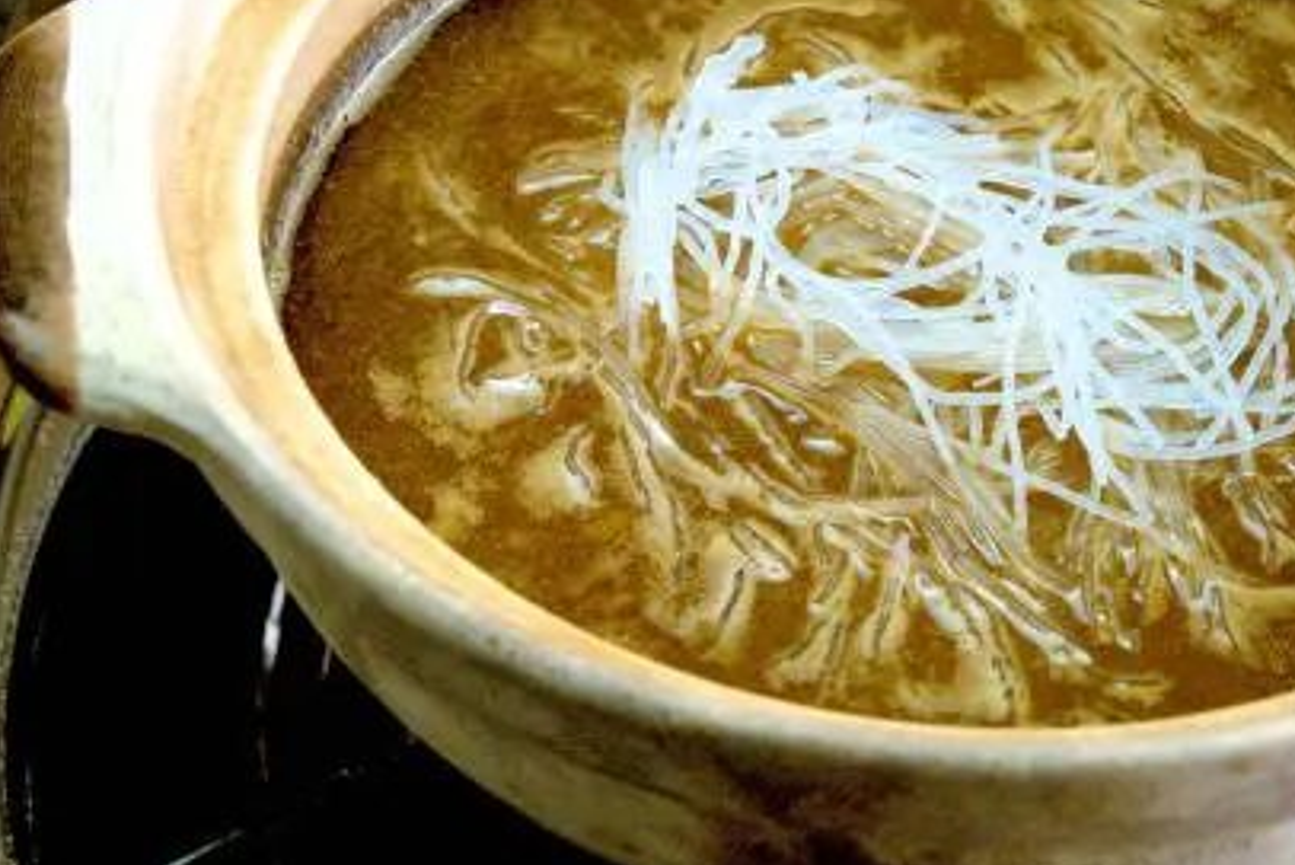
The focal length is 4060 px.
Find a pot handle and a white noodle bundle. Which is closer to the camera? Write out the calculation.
Pot handle: at (74, 225), depth ≈ 58.7 cm
White noodle bundle: at (971, 272), depth ≈ 67.7 cm
Comparison: 58.7 < 67.7
Closer: pot handle
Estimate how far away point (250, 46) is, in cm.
64.8
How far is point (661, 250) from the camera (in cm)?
67.8
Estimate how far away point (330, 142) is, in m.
0.69
